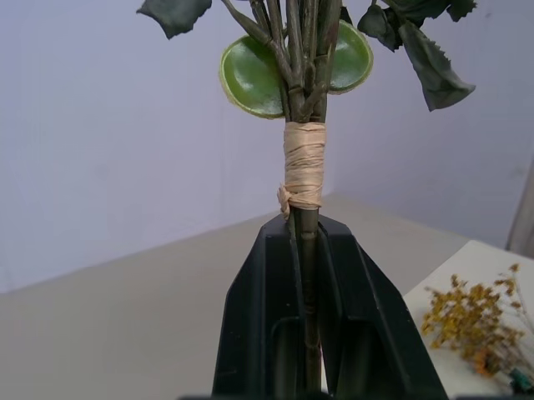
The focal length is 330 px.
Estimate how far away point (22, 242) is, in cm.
46.0
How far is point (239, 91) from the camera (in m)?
0.090
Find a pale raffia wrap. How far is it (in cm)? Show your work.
Location: (304, 165)
Edges: (302, 208), (305, 123)
Span in the image = sqrt((305 - 302)^2 + (208 - 123)^2) = 85 px
True span: about 2.3 cm
Distance from the camera = focal length * true span / span in the image = 330 * 2.3 / 85 = 8.9 cm
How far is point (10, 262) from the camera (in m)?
0.456
